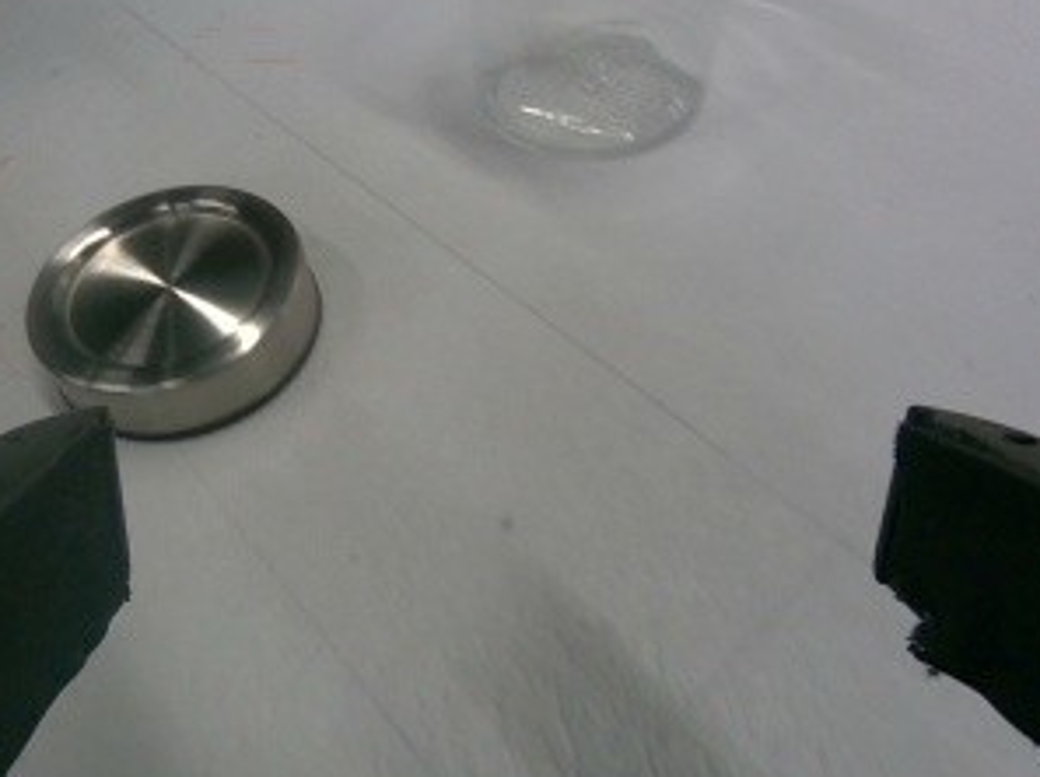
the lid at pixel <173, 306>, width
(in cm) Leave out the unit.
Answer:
6.8
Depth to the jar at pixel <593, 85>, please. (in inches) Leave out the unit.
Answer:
10.1
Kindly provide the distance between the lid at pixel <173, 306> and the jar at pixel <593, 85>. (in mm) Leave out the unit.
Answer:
160
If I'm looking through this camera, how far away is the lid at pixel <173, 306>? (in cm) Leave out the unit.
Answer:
18.9
